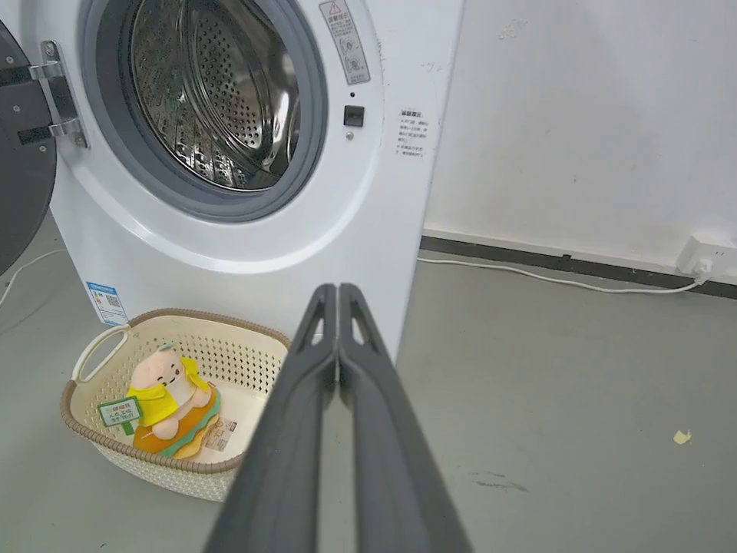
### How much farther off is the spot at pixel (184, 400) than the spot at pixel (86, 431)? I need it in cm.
10 cm more distance.

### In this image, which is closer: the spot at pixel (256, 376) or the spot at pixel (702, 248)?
The spot at pixel (256, 376), by the look of it.

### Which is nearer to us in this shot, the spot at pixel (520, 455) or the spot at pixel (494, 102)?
That would be the spot at pixel (520, 455).

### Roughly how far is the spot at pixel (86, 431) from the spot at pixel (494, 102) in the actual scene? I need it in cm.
It's about 96 cm.

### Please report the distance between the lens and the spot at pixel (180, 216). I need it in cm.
55 cm.

